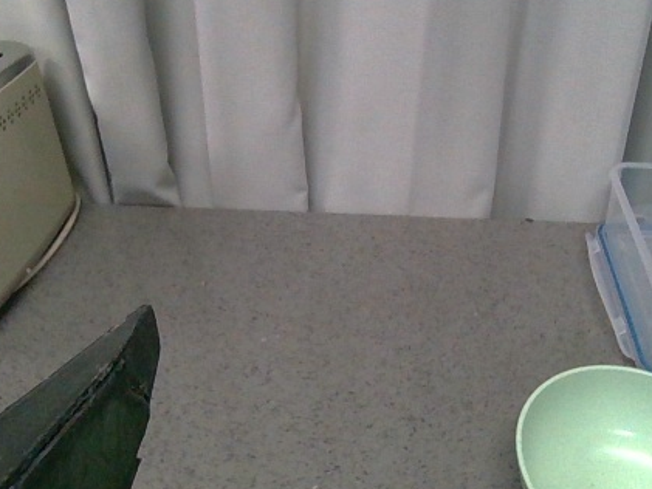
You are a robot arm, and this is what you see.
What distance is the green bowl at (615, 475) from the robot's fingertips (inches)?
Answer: It measures 14.3 inches.
